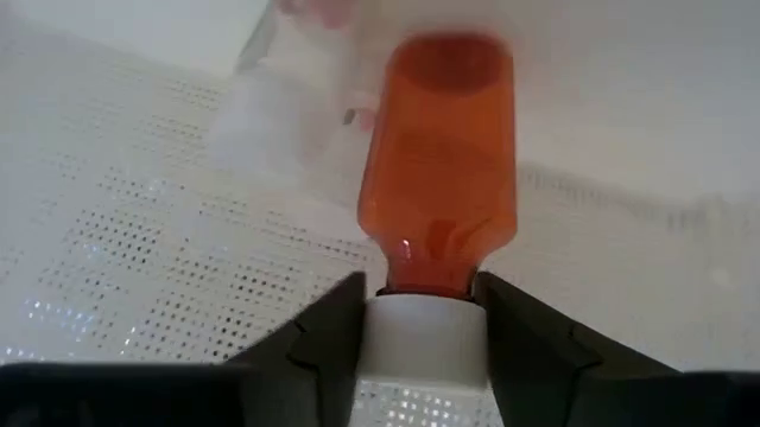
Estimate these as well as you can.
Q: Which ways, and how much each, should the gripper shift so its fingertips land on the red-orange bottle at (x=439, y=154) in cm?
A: Right by 0.4 centimetres, up by 3.7 centimetres, forward by 0.1 centimetres.
